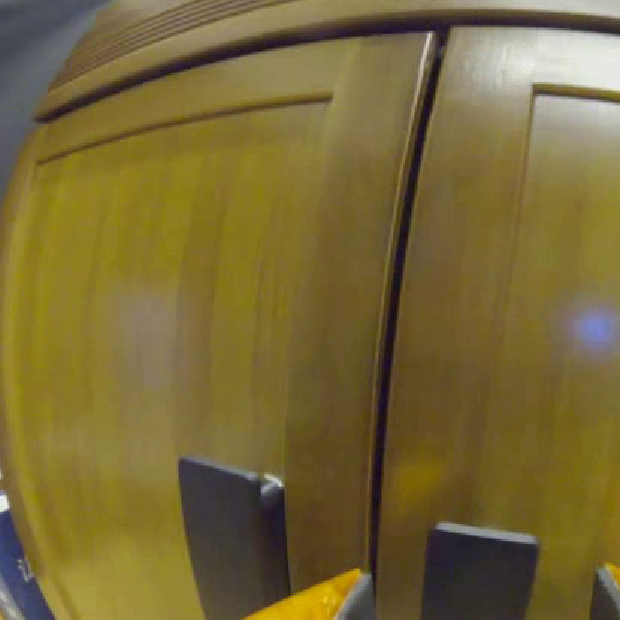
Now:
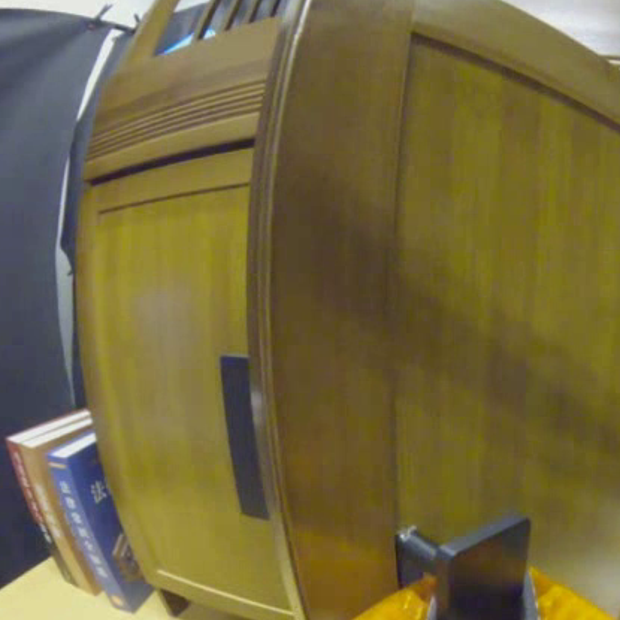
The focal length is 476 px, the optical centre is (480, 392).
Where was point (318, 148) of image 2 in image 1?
moved
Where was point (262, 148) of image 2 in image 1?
moved
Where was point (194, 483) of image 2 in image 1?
[147, 618]
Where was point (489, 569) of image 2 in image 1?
moved
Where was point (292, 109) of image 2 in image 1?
moved
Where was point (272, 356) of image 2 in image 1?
moved
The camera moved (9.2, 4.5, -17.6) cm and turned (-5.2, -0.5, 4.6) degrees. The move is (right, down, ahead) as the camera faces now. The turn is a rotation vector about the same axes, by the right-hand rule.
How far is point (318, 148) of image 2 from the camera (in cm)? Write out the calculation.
In image 1: it moved, so can't triangulate
Depth: about 9.8 cm
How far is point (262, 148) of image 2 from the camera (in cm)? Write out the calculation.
In image 1: it moved, so can't triangulate
Depth: about 9.3 cm
